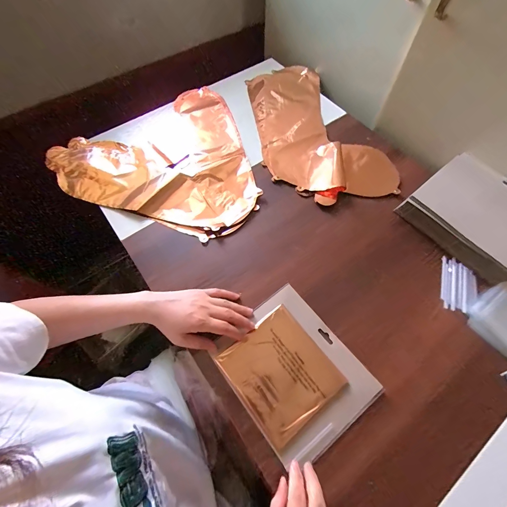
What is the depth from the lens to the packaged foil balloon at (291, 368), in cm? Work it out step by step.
Edges: (254, 310), (356, 420)
True span across the line of sight ≈ 21.3 cm
Span in the image = √((356 − 254)² + (420 − 310)²) = 150 px
Focal length ≈ 270 px
Depth = focal length × true span / span in the image = 270 × 21.3 / 150 = 38.3 cm
